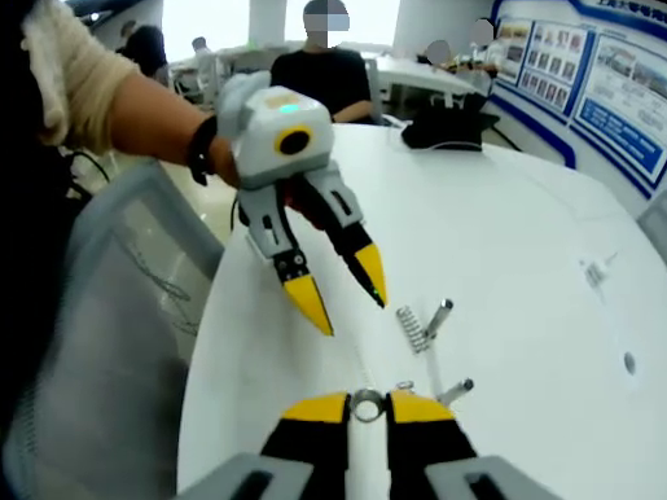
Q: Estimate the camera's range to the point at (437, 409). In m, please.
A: about 0.077 meters
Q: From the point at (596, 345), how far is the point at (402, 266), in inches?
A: about 12.5 inches
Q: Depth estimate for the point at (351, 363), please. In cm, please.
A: about 24.3 centimeters
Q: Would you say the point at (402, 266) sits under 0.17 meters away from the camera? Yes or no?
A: no
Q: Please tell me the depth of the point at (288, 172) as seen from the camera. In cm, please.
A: about 20.7 centimeters
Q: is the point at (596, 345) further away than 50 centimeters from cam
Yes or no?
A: no
